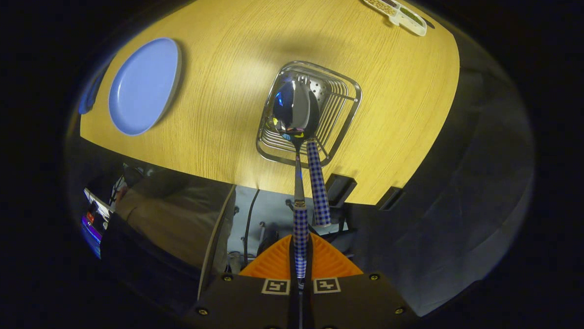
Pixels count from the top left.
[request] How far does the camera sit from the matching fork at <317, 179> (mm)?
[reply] 137 millimeters
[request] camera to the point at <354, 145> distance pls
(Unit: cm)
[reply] 27.1 centimeters
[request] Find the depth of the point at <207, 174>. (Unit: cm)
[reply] 27.4 centimeters
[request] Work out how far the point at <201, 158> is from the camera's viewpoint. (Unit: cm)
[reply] 25.3 centimeters
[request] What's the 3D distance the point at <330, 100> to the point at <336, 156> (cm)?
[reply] 11.7 centimeters
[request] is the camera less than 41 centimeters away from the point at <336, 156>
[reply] Yep
